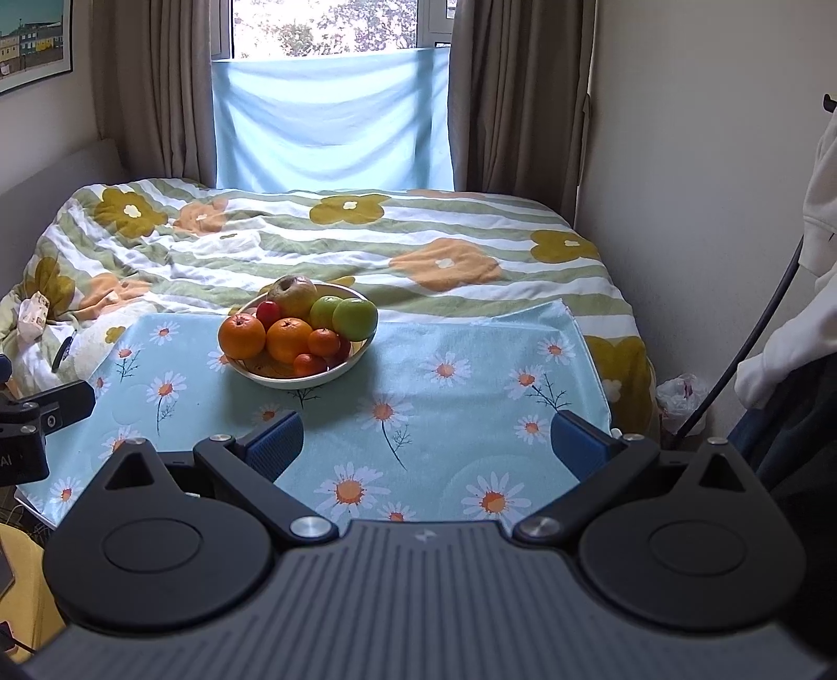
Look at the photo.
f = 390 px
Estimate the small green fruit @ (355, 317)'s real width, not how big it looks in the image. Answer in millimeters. 51 mm
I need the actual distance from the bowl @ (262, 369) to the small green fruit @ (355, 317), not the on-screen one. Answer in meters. 0.126 m
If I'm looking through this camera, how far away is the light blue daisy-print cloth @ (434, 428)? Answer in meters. 0.395 m
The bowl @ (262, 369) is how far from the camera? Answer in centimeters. 42.4 cm
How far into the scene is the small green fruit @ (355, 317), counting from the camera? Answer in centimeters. 43.3 cm
